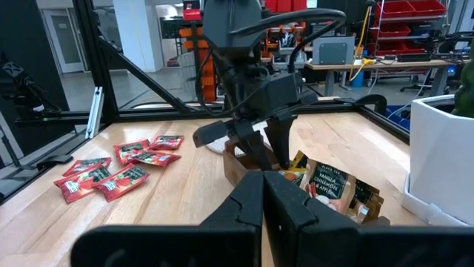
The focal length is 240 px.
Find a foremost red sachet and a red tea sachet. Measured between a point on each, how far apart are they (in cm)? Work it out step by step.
Foremost red sachet: at (130, 176), depth ≈ 40.9 cm
Red tea sachet: at (167, 142), depth ≈ 55.1 cm
Difference across the image ≈ 5.9 cm
Depth difference = 55.1 − 40.9 = 14.2 cm
Distance = √(difference across the image² + depth difference²) = √(5.9² + 14.2²) = 15.4 cm
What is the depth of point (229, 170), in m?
0.38
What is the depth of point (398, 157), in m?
0.46
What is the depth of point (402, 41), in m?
3.39
